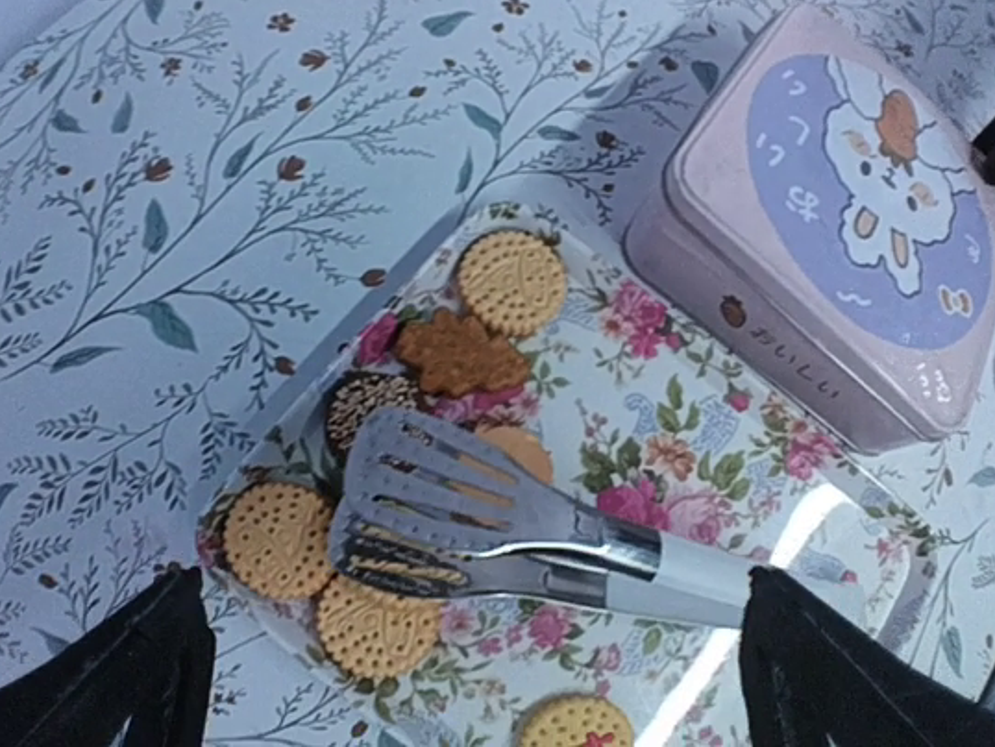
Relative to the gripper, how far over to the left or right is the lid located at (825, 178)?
right 16 centimeters
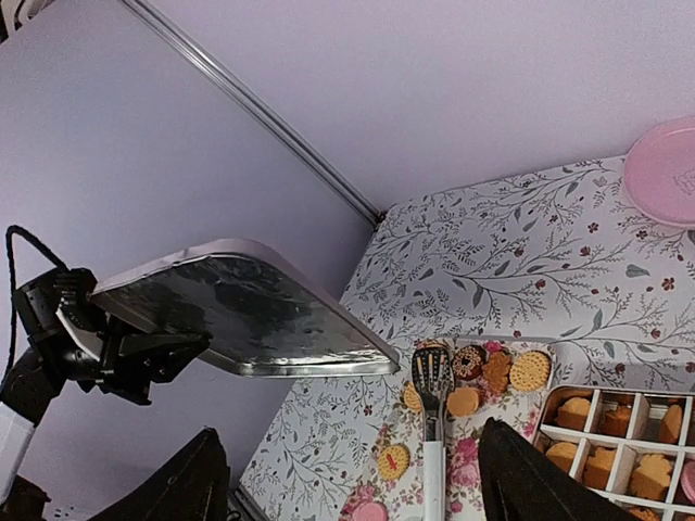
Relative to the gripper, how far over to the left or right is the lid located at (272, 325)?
left 5 centimeters
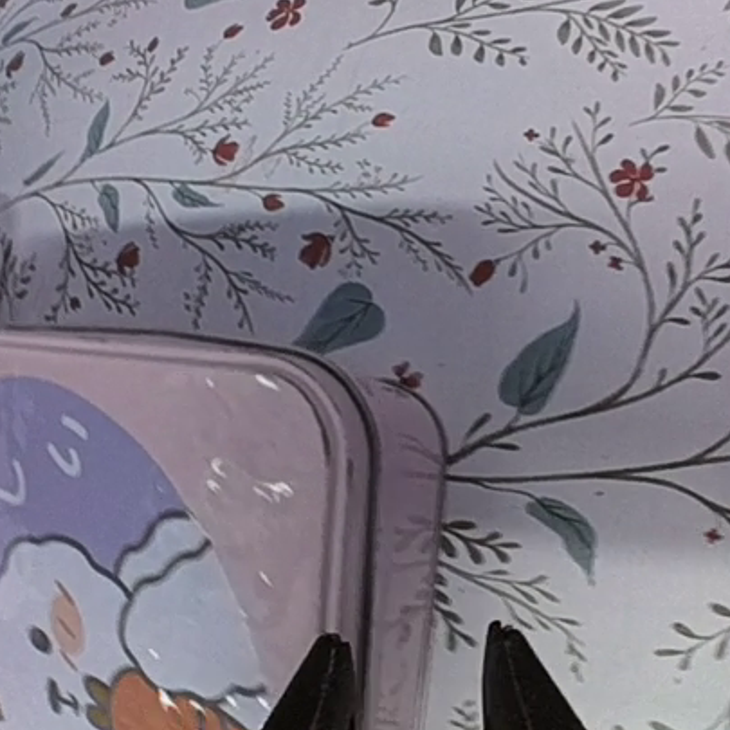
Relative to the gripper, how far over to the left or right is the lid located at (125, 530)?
left 6 centimeters
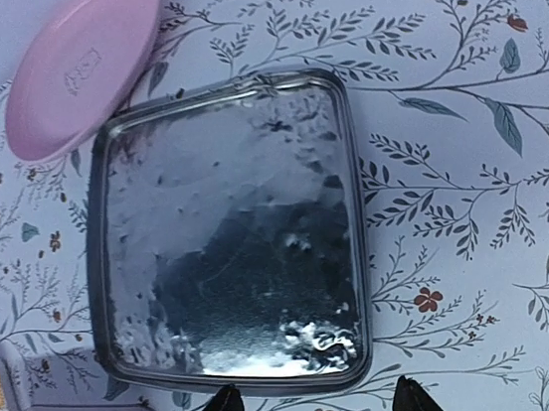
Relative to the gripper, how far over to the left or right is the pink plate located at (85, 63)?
left 21 centimeters
